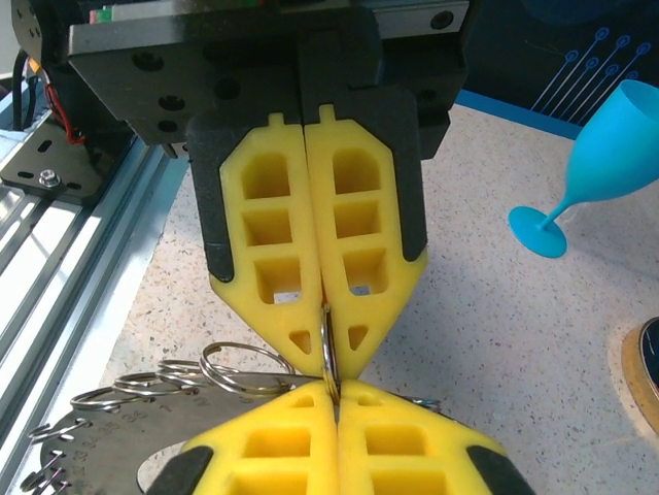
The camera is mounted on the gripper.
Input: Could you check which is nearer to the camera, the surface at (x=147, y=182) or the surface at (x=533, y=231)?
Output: the surface at (x=147, y=182)
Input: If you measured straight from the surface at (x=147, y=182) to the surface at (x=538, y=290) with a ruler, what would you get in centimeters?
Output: 39.1 cm
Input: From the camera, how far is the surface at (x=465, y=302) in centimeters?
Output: 36.9 cm
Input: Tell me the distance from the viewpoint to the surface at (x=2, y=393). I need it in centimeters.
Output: 23.0 cm
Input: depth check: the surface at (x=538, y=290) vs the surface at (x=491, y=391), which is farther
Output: the surface at (x=538, y=290)
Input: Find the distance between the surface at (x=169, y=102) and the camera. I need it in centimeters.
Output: 10.8 cm
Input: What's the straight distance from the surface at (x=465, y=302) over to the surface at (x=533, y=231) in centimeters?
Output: 15.4 cm
